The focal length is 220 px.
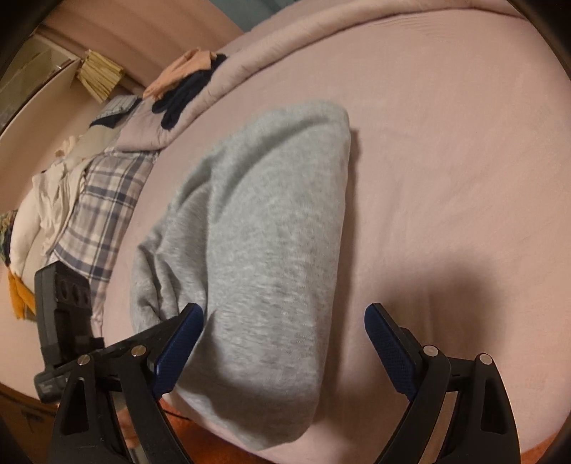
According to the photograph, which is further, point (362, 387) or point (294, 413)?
point (362, 387)

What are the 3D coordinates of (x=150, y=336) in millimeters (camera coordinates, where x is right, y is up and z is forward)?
(-56, -38, 74)

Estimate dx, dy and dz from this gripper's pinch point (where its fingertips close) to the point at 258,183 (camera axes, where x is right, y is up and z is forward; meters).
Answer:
(-0.018, 0.077, 0.009)

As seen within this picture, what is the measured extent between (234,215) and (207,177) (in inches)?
2.67

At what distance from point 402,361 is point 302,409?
0.052m

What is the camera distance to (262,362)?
88mm

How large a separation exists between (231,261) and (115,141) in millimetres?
1125

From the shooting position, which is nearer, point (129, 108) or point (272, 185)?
point (272, 185)

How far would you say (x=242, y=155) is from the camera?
15.9cm

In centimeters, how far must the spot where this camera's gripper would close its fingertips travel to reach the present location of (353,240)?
6.2

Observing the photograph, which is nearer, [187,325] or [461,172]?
[187,325]

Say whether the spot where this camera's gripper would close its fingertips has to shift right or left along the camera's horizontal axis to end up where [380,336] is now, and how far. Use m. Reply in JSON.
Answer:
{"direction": "right", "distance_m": 0.042}

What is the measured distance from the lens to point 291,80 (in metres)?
0.334

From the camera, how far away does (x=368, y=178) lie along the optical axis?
15.5 cm

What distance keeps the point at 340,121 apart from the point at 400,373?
17.0cm

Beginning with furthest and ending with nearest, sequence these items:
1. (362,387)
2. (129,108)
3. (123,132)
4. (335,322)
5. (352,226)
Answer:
(129,108), (123,132), (352,226), (335,322), (362,387)

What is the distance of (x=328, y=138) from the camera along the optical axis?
14.4 cm

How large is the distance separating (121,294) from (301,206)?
0.546 m

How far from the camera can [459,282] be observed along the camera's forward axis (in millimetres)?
92

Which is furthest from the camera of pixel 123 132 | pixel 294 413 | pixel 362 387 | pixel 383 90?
pixel 123 132

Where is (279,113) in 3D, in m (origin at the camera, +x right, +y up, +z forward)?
(-0.005, 0.109, 0.158)

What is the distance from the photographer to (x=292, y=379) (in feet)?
0.282

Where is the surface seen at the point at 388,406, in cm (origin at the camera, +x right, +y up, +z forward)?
(5.8, -8.9, 8.9)

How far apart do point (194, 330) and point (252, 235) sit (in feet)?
0.197

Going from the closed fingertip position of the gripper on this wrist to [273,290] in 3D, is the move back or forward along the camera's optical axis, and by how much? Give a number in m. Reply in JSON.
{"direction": "back", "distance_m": 0.029}

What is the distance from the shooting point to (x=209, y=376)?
0.301 ft

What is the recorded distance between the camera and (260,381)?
0.085 metres
